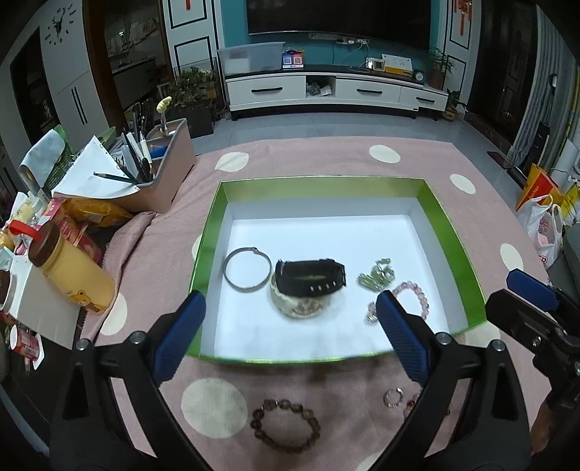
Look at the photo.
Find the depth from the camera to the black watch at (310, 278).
19.5 centimeters
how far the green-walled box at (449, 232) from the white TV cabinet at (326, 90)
176.2 centimeters
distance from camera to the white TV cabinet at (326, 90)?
155.3 centimeters
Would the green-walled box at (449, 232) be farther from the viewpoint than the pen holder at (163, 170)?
No
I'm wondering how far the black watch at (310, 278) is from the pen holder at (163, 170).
29.4 centimeters
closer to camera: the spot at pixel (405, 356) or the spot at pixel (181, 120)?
The spot at pixel (405, 356)
